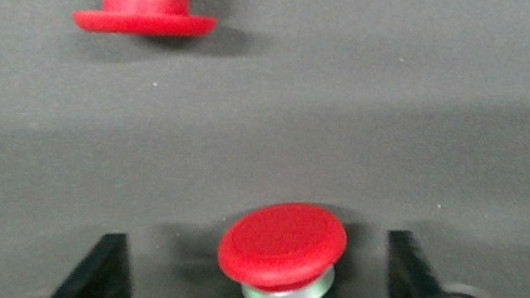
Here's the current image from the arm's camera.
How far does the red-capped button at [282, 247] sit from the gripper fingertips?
2.7 cm
